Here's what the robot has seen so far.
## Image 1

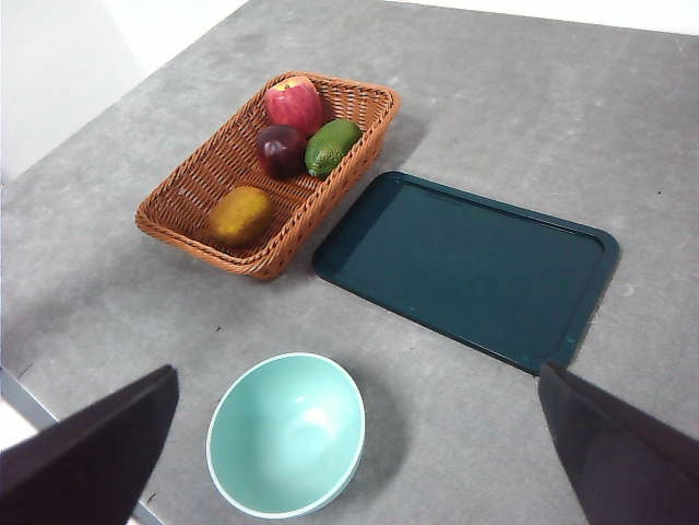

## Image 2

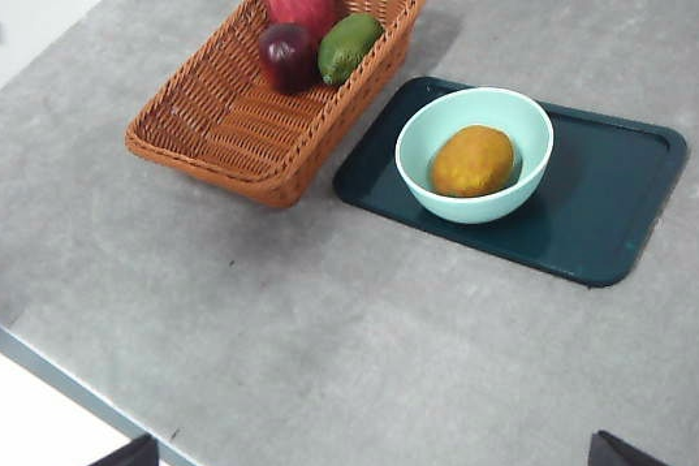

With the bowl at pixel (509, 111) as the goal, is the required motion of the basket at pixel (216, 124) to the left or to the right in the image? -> right
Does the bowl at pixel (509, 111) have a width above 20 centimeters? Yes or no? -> no
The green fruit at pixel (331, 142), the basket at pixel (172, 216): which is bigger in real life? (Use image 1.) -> basket
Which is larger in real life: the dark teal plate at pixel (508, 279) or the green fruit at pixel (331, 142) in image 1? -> dark teal plate
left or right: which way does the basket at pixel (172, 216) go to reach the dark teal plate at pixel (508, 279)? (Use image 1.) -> right
